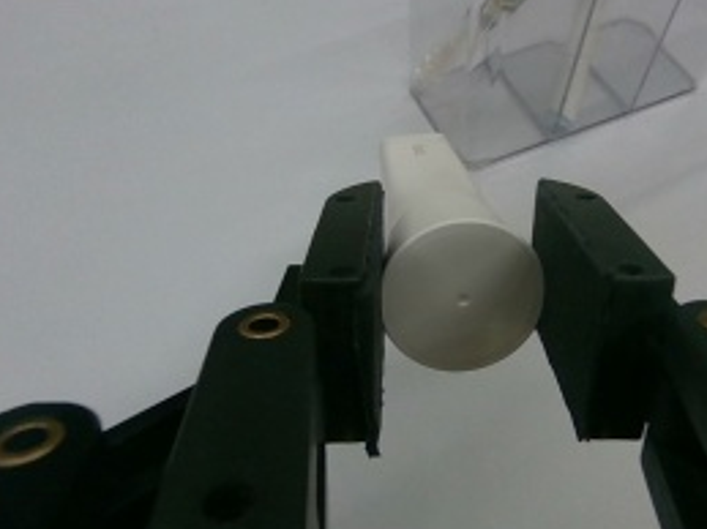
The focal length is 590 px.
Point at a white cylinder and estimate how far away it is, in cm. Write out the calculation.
Pixel: (462, 271)
Opposite edges: (388, 252), (533, 252)
Size in the image = 533 - 388 = 145 px
True size ~ 2.4 cm
Depth = focal length * true size / size in the image = 590 * 2.4 / 145 = 9.8 cm
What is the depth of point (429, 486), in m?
0.18
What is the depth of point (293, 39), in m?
0.30
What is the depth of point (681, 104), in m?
0.28
